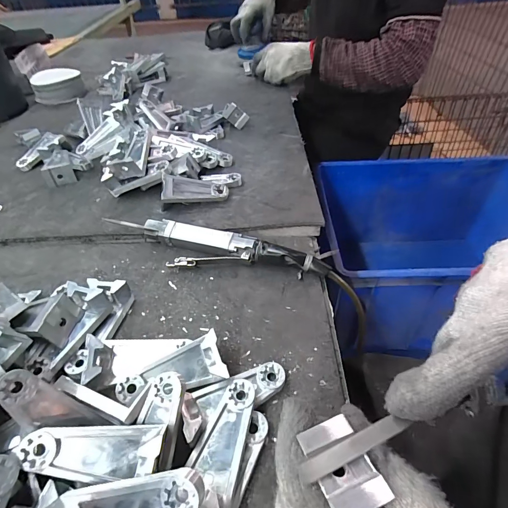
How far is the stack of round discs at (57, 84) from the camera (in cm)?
82.6
